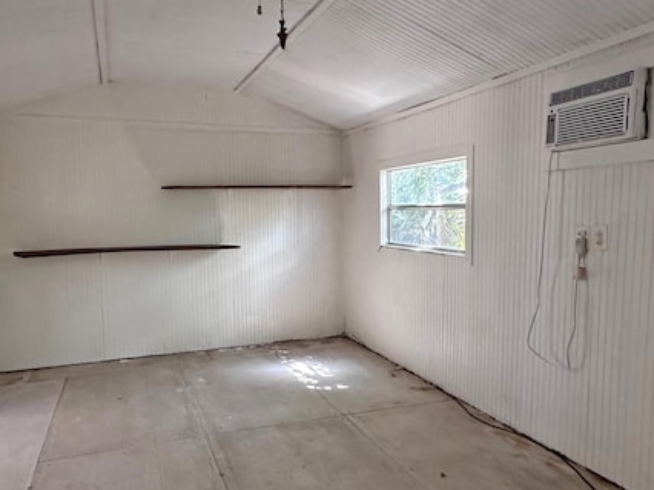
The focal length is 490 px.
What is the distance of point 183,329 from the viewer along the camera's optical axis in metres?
5.02

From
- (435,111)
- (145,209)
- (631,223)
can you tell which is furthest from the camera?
(145,209)

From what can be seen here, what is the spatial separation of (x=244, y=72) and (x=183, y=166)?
1177 mm

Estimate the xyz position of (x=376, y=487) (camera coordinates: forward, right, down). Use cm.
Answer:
(261, 26, 130)

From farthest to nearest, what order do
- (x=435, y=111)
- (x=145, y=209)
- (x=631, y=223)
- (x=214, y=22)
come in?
(x=145, y=209) > (x=435, y=111) > (x=214, y=22) > (x=631, y=223)

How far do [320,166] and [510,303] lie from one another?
9.28 feet

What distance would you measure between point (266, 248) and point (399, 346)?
1.75 metres

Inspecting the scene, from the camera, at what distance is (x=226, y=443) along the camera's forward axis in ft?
10.1

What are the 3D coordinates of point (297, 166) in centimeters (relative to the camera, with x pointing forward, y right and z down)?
(541, -34, -86)

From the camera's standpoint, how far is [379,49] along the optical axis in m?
3.41

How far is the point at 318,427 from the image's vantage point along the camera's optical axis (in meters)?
3.34

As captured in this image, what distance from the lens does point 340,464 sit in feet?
9.35

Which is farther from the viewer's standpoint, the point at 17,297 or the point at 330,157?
the point at 330,157

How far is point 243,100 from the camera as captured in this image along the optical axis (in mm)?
5125

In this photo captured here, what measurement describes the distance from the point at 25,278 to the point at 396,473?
12.4 feet

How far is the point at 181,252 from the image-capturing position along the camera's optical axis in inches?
196

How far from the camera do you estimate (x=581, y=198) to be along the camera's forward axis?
2.83 meters

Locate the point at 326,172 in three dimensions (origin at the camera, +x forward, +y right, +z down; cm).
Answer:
(555, -2, -81)

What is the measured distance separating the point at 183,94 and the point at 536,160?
3.42m

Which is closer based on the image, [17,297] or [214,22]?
[214,22]

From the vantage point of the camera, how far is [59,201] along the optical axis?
4510 mm

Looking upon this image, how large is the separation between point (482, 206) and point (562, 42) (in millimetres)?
1167
